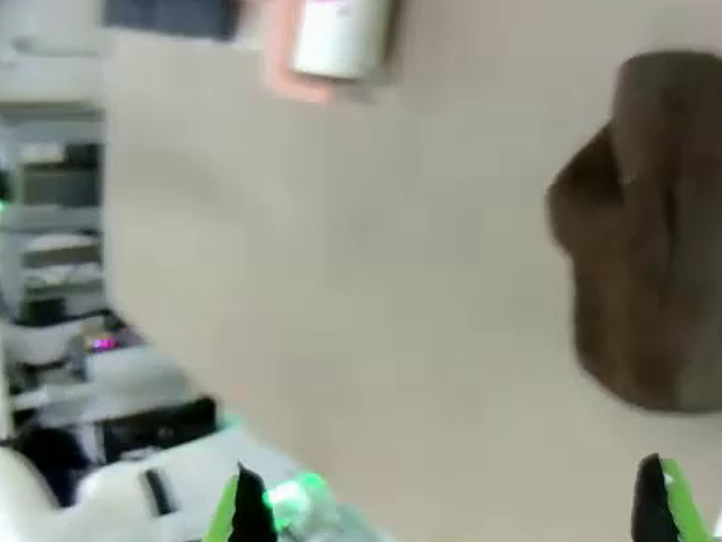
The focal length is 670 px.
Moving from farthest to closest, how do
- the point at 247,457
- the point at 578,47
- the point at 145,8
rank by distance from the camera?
1. the point at 247,457
2. the point at 145,8
3. the point at 578,47

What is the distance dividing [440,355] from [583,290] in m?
0.13

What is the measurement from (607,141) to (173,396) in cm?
222.5

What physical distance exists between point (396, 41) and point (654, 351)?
0.833 feet

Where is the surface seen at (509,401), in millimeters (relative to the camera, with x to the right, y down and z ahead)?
(85, 75, 379)

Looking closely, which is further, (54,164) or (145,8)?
(54,164)

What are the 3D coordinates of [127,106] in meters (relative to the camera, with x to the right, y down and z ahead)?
(-0.268, -0.185, 0.729)

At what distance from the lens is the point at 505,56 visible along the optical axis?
353mm

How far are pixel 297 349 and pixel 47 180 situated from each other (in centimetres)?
210.1

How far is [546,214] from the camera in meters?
0.33

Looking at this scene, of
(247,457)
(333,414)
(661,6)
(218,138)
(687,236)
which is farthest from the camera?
(247,457)

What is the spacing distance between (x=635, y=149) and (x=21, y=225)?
6.572ft

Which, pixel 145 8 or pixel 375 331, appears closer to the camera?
pixel 145 8

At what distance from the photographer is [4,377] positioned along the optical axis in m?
2.01

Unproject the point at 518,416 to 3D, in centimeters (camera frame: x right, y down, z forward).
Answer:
(8.9, 8.3, 37.5)

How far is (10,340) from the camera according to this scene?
6.951ft

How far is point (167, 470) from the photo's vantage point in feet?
2.35

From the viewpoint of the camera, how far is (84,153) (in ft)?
7.91

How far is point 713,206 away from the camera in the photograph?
228mm

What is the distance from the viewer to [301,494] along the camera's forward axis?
30.51 inches

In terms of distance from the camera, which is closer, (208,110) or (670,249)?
(670,249)

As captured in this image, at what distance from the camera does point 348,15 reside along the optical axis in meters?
0.38

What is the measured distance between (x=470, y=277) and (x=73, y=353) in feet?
6.91
